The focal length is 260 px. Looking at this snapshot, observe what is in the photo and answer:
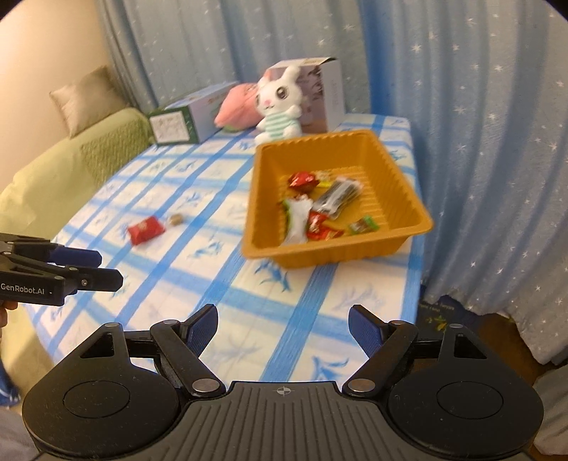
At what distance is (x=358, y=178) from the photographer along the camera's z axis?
444 mm

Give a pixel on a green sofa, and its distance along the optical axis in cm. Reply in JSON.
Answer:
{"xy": [71, 156], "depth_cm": 109.4}

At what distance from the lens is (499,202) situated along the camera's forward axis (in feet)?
1.94

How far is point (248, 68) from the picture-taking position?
862 mm

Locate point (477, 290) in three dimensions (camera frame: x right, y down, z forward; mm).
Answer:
(776, 182, 842)

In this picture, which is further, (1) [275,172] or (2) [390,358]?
(1) [275,172]

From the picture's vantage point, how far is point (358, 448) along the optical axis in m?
0.04

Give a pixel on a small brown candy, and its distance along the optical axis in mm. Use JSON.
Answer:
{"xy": [176, 219], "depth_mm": 451}

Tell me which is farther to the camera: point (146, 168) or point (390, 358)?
point (146, 168)

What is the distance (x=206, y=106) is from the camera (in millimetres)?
683

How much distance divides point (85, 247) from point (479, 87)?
1003mm

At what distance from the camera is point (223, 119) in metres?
0.64

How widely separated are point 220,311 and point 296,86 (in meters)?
0.48

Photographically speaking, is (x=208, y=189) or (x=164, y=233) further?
(x=208, y=189)

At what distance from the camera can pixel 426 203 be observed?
0.78m

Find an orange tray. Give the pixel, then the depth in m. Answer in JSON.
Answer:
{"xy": [401, 177], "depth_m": 0.324}

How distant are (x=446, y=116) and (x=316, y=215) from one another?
20.84 inches

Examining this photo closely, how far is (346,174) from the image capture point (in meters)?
0.46

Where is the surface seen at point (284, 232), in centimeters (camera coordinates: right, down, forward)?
(0.2, -1.8, 38.7)

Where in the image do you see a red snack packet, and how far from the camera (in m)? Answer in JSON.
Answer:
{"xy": [146, 231], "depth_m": 0.429}

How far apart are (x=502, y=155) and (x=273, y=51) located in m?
0.79
